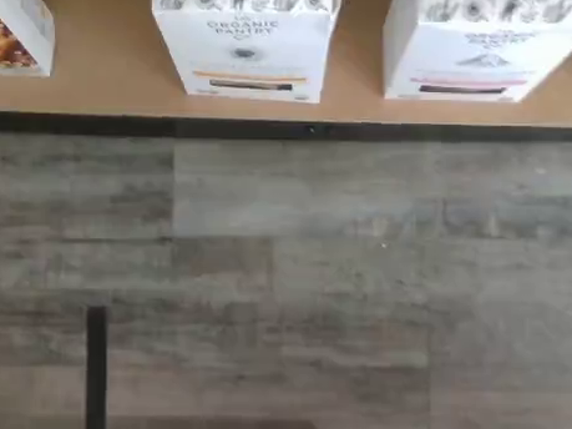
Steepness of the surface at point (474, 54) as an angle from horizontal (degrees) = 90 degrees
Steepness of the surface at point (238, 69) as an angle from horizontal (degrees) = 90 degrees
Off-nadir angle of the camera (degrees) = 9 degrees
